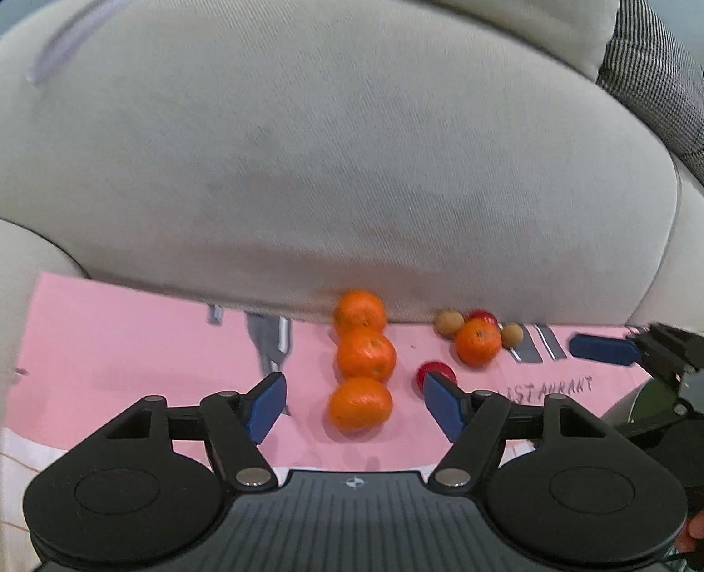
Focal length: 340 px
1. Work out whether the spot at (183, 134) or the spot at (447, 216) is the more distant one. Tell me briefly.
The spot at (447, 216) is further away.
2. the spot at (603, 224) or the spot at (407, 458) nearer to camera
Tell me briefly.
I'd say the spot at (407, 458).
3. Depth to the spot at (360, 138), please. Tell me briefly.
It's about 23.3 cm away.
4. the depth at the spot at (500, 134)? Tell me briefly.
24.5 cm from the camera.
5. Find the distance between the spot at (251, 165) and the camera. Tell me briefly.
Around 22.8 cm.
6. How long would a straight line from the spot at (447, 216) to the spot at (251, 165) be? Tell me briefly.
16.1 cm
